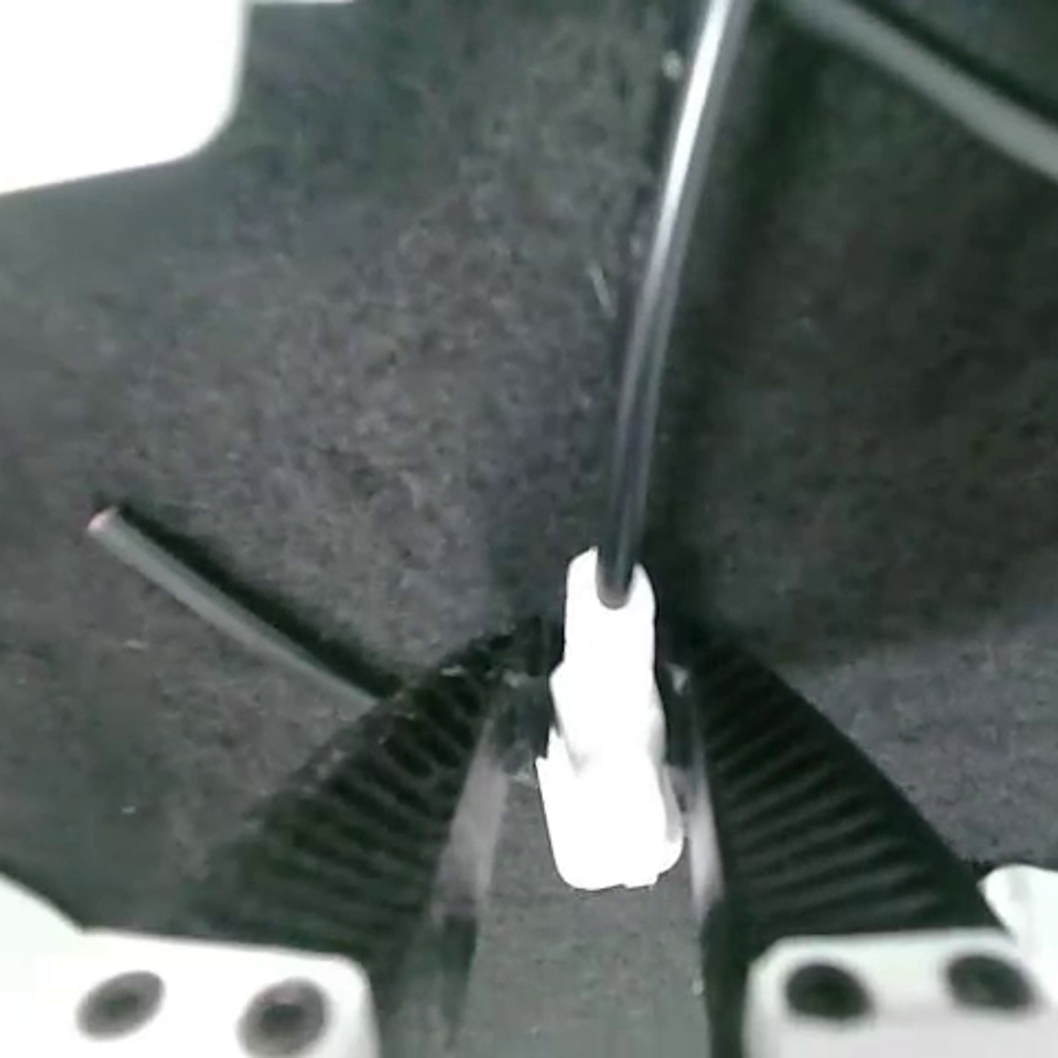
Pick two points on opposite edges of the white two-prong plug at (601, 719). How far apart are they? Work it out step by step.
Physical size ≈ 1.4 cm
Edge pixels: (550, 726), (664, 712)
Size in pixels = √((664 − 550)² + (726 − 712)²) = 115 px
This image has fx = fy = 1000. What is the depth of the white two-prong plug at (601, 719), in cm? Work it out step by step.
Depth = focal length × physical size ÷ size in pixels = 1000 × 1.4 ÷ 115 = 12.2 cm
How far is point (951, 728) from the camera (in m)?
0.131
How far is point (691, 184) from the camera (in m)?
0.078
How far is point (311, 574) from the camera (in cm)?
11.2
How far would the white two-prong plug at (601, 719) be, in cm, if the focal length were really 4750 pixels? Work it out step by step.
Depth = focal length × physical size ÷ size in pixels = 4750 × 1.4 ÷ 115 = 57.8 cm
